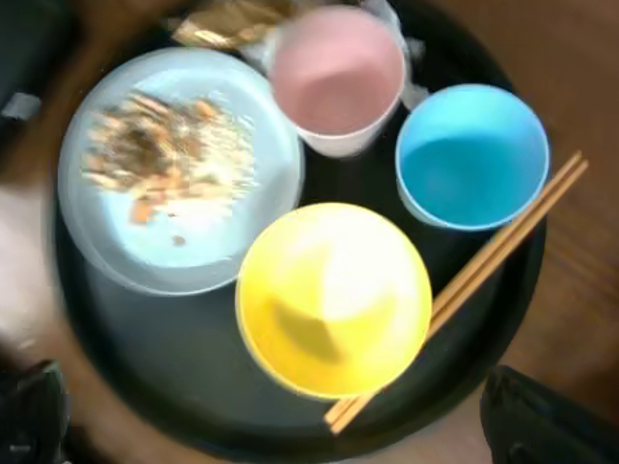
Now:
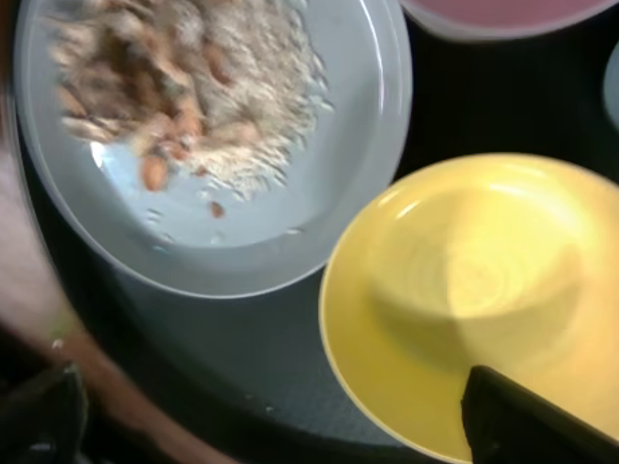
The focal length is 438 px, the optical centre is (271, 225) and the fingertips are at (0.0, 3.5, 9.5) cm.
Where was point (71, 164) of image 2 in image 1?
[85, 202]
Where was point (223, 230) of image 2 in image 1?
[181, 255]
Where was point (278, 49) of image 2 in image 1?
[232, 148]
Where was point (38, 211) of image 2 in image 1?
[56, 230]
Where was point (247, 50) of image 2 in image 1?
[214, 146]
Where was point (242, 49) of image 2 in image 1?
[211, 145]
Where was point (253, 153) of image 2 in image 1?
[209, 206]
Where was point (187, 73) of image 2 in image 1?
[176, 152]
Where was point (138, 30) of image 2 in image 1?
[151, 126]
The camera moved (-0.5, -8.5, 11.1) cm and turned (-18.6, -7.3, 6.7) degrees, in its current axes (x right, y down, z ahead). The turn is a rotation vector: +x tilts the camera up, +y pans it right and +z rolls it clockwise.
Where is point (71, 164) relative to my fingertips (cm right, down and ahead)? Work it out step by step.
Same point in image 1: (85, 202)
Lens distortion: small
With the camera's turn undone = (85, 202) rotated by (18.6, 7.3, -6.7) degrees = (129, 76)
Shift in y = 76 - 164 = -88 px
Pixels from centre = 76 - 225 = -149 px
Depth = (focal length * move down - pixels from centre * move ahead) / shift = (438 * (-8.5) - (-149) * 11.1) / (-88) = (-3723 - (-1653.9)) / (-88) = -2069.1 / (-88) = 23.5 cm
Right of the camera = (x - centre x) * depth / focal length = (71 - 271) * 23.5 / 438 = -10.7 cm
Down from the camera = (y - centre y) * depth / focal length = (164 - 225) * 23.5 / 438 = -3.3 cm
From the fingertips = (right, down, depth) - fingertips = (-10.7, -3.3, 23.5) - (0.0, 3.5, 9.5) = (-10.7, -6.8, 14.0) cm
Between the fingers? no
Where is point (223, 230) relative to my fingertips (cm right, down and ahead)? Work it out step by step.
Same point in image 1: (181, 255)
Lens distortion: small
With the camera's turn undone = (181, 255) rotated by (18.6, 7.3, -6.7) degrees = (232, 118)
Shift in y = 118 - 230 = -112 px
Pixels from centre = 118 - 225 = -107 px
Depth = (focal length * move down - pixels from centre * move ahead) / shift = (438 * (-8.5) - (-107) * 11.1) / (-112) = (-3723 - (-1187.7)) / (-112) = -2535.3 / (-112) = 22.6 cm
Right of the camera = (x - centre x) * depth / focal length = (223 - 271) * 22.6 / 438 = -2.5 cm
Down from the camera = (y - centre y) * depth / focal length = (230 - 225) * 22.6 / 438 = 0.3 cm
From the fingertips = (right, down, depth) - fingertips = (-2.5, 0.3, 22.6) - (0.0, 3.5, 9.5) = (-2.5, -3.2, 13.1) cm
Between the fingers? no
